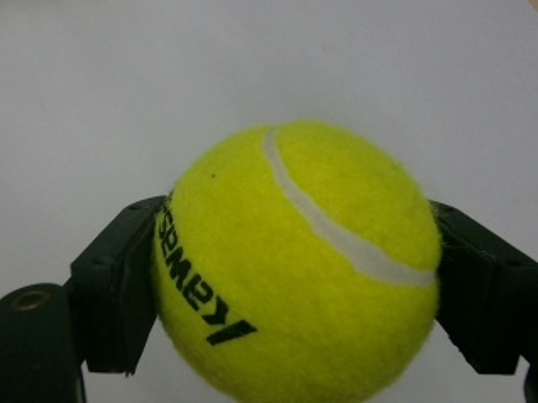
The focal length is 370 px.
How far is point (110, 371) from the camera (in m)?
0.071
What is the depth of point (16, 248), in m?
0.174
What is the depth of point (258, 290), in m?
0.063
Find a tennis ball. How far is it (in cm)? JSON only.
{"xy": [298, 249], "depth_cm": 6.3}
